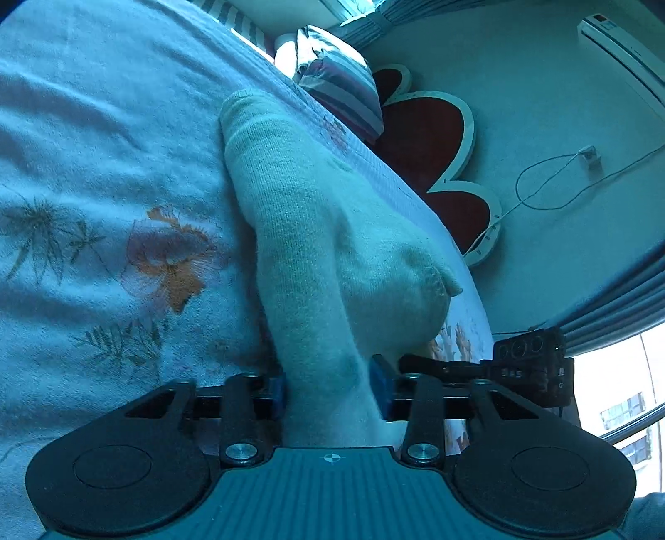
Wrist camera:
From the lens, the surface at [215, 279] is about 14 centimeters away.
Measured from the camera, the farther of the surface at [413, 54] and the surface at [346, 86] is the surface at [413, 54].
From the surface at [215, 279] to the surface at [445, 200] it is 129 centimeters.
